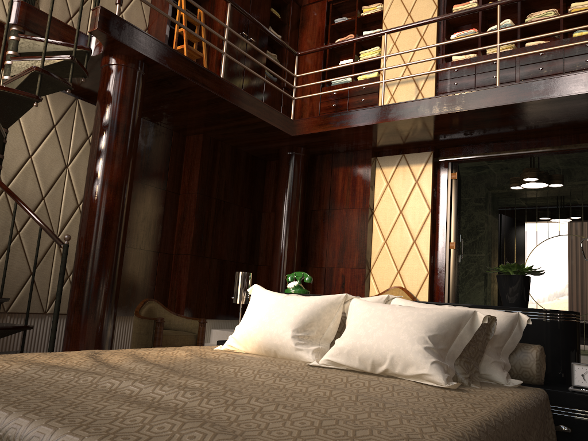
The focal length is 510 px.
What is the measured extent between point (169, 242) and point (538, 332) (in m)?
3.64

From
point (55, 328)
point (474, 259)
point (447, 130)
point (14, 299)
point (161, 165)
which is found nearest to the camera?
point (55, 328)

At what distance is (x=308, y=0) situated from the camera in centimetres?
619

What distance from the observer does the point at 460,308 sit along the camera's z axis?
2.13 meters

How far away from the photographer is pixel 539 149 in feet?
14.7

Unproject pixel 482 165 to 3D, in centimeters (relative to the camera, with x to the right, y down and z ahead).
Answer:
(215, -63, 582)

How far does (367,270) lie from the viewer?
5032 mm

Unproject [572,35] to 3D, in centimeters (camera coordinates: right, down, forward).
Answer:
(260, -172, 474)

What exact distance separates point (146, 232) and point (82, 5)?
6.99ft

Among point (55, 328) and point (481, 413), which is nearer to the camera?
point (481, 413)

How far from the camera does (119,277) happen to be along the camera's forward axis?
11.2 feet

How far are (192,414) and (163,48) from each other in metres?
3.18

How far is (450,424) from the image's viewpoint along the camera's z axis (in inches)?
43.5

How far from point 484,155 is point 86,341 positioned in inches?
146

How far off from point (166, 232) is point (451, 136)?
2.84 m

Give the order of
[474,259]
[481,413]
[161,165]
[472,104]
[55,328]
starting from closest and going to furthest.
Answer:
[481,413]
[55,328]
[472,104]
[161,165]
[474,259]

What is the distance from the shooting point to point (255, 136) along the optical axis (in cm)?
508

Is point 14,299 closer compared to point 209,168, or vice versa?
point 14,299

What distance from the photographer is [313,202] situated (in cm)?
548

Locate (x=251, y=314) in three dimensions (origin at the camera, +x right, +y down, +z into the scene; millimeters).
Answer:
(-178, 391, 2121)

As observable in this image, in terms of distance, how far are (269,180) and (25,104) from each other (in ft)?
10.5

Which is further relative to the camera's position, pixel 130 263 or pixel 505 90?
pixel 130 263

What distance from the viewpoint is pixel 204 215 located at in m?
5.06
